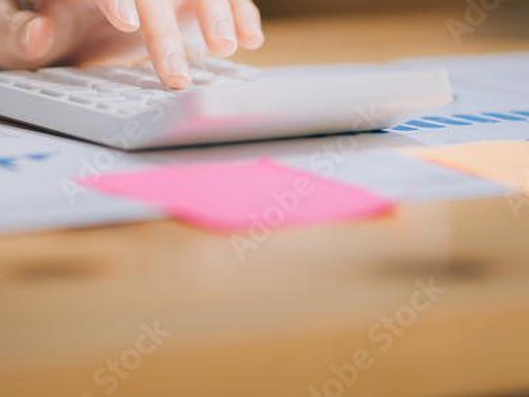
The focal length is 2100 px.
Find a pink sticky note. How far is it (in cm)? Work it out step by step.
Pixel: (244, 196)
Edges: (81, 180), (391, 204)
Size in the image = √((391 − 81)² + (204 − 180)²) = 311 px
Physical size ≈ 8.6 cm
Distance = focal length × physical size ÷ size in the image = 2100 × 8.6 ÷ 311 = 58.1 cm
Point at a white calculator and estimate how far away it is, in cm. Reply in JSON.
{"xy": [212, 102], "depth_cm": 64.1}
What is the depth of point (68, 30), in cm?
80.4
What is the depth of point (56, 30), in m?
0.802
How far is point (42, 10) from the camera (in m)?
0.815
